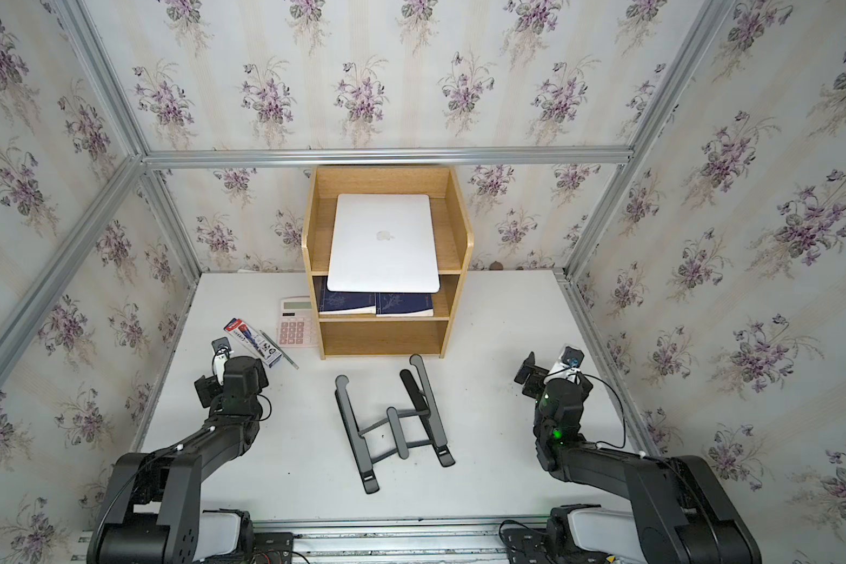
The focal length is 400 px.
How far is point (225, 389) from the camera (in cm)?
69.8
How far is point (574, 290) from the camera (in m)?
1.255
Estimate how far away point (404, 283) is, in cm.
74.4
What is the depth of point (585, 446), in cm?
65.4
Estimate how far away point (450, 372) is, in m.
1.029
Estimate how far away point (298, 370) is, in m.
1.016
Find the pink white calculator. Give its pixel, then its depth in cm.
(296, 322), 108.1 cm
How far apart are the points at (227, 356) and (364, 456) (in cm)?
35.2
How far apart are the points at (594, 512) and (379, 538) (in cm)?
39.6
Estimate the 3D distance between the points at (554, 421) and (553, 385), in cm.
6.4
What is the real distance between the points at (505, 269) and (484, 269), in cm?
6.8
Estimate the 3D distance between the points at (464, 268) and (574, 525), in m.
0.475
